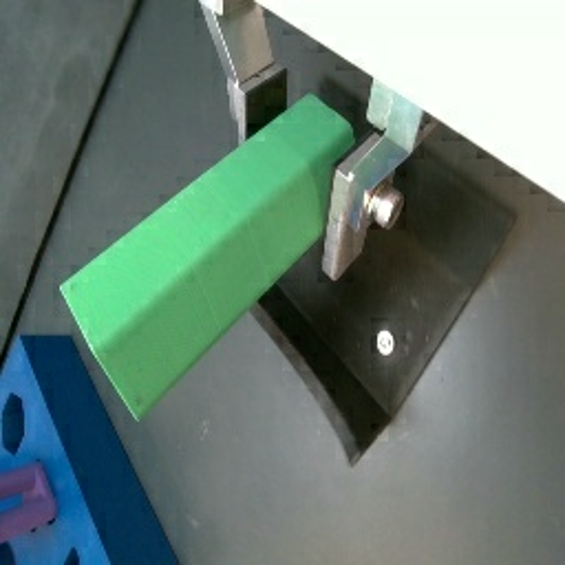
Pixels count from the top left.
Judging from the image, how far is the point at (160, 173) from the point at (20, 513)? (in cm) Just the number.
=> 23.0
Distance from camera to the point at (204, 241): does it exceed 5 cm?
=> yes
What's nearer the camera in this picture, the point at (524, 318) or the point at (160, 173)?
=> point at (524, 318)
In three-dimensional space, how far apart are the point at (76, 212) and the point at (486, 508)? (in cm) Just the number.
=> 41.3
